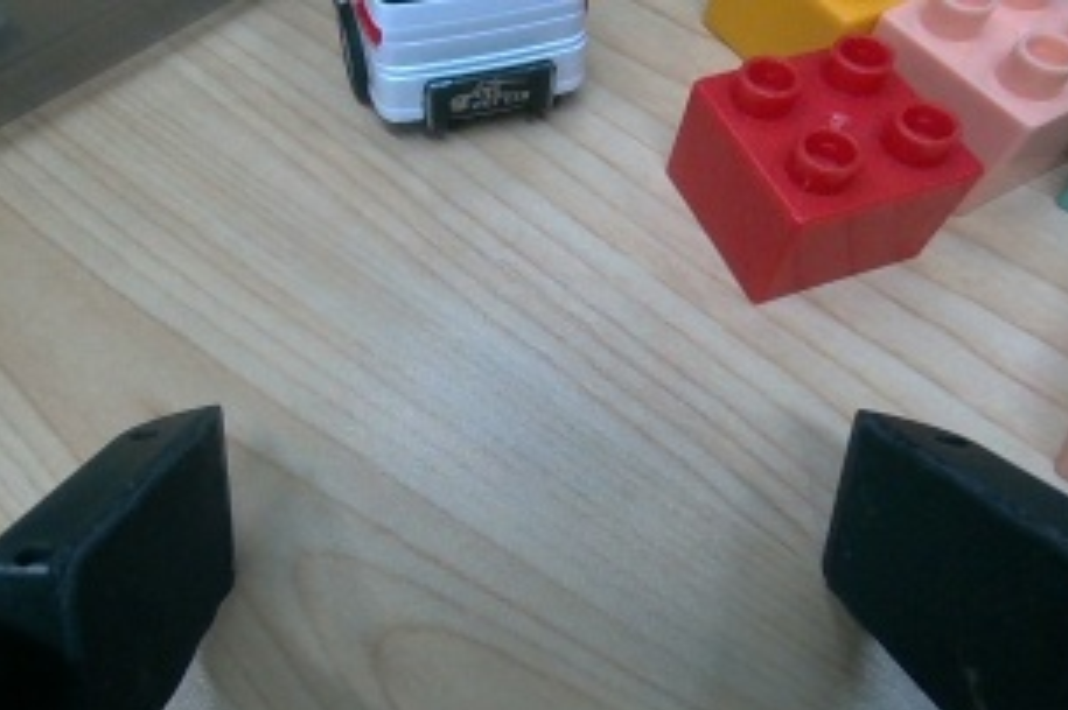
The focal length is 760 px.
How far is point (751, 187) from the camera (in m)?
0.113
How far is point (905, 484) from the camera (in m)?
0.076
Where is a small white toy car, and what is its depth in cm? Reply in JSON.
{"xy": [467, 54], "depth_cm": 12.7}
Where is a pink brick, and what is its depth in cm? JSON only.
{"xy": [1027, 71], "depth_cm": 11.4}
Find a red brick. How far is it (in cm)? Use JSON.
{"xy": [821, 159], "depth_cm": 11.1}
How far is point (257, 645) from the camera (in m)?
0.097
